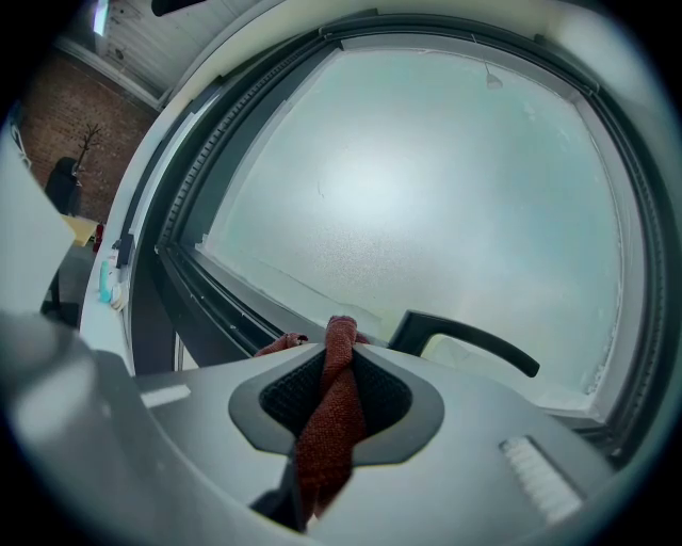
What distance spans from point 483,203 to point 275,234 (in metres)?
0.263

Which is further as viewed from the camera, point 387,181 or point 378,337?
point 387,181

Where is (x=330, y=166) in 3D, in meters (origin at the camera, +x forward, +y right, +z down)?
(0.204, -0.013, -0.141)

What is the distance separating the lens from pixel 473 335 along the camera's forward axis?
95 millimetres

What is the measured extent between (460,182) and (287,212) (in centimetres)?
22.5

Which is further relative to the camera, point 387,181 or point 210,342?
point 387,181

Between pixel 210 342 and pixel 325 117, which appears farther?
pixel 325 117

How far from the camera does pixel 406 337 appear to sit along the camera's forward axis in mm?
115

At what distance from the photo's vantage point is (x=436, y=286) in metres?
0.143

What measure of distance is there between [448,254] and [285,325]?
0.175 m

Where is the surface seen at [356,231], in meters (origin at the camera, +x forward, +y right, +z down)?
(0.177, 0.018, -0.040)

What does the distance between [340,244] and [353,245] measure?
0.015 meters

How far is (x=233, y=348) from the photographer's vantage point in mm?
105

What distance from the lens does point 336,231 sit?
0.185 meters

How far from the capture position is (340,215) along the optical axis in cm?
18.6

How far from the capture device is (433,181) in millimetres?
158

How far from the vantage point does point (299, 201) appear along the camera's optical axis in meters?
0.210

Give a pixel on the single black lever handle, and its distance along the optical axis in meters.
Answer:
(457, 334), 0.101 meters
